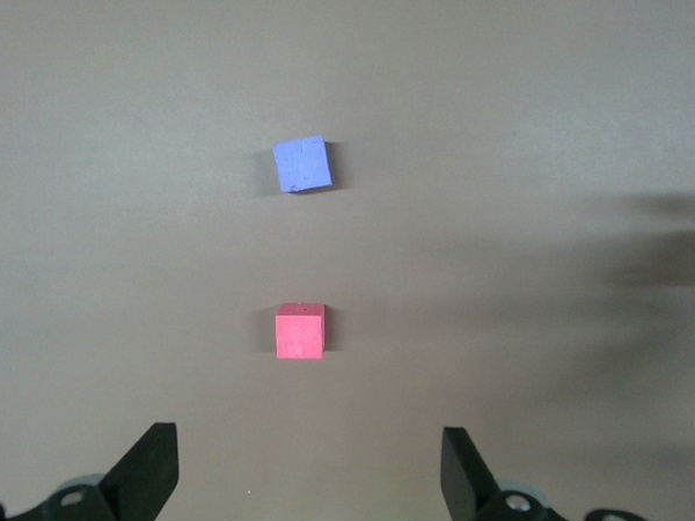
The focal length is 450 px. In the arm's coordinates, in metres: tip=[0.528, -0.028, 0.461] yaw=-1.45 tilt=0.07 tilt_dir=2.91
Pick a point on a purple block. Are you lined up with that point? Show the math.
Purple block: pixel (304, 163)
Spot straight below the gripper: (339, 275)
Error right in the image ≈ -0.039 m
Error up in the image ≈ 0.146 m
Image right, in the arm's axes = (cos(yaw), sin(yaw)) = (cos(-1.45), sin(-1.45)) = (0.121, -0.993)
Image up, in the arm's axes = (-sin(yaw), cos(yaw)) = (0.993, 0.121)
Move = error right × image right + error up × image up = -0.039 × (0.121, -0.993) + 0.146 × (0.993, 0.121) = (0.140, 0.056) m
Goal = tip + move = (0.528, -0.028) + (0.140, 0.056) = (0.668, 0.028) m
Distance to move = √(0.140² + 0.056²) = 0.151 m
Lined up (within 0.02 m)? 0.151 ≥ 0.02, so no
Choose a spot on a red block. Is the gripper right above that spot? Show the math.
Red block: pixel (300, 332)
Spot straight below the gripper: (339, 275)
Error right in the image ≈ -0.050 m
Error up in the image ≈ -0.067 m
Image right, in the arm's axes = (cos(yaw), sin(yaw)) = (cos(-1.45), sin(-1.45)) = (0.121, -0.993)
Image up, in the arm's axes = (-sin(yaw), cos(yaw)) = (0.993, 0.121)
Move = error right × image right + error up × image up = -0.050 × (0.121, -0.993) + (-0.067) × (0.993, 0.121) = (-0.073, 0.042) m
Goal = tip + move = (0.528, -0.028) + (-0.073, 0.042) = (0.455, 0.014) m
Distance to move = √((-0.073)² + 0.042²) = 0.084 m
Lined up (within 0.02 m)? 0.084 ≥ 0.02, so no
